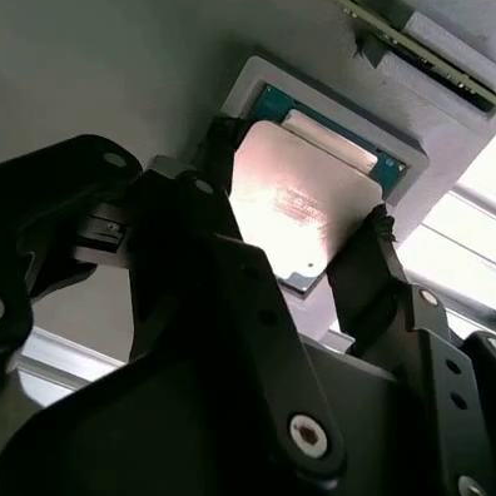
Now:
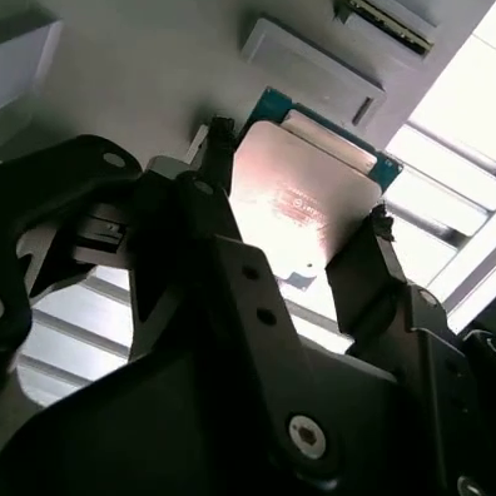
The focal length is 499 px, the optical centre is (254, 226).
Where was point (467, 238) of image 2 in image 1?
out of view
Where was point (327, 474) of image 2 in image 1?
on the gripper
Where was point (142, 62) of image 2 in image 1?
[90, 111]
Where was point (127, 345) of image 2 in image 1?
hidden
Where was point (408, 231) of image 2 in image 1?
hidden
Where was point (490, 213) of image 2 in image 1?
out of view
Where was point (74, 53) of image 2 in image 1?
out of view
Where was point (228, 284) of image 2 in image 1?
on the gripper
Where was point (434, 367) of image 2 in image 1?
on the gripper
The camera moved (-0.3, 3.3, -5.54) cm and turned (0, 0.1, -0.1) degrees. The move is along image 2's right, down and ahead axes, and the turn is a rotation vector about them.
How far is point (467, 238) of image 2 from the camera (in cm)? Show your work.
Same point in image 1: out of view, so can't triangulate
Estimated depth ≈ 25.0 cm
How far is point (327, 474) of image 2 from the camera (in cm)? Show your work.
Same point in image 1: it moves with the camera, so can't triangulate
Estimated depth ≈ 5.9 cm
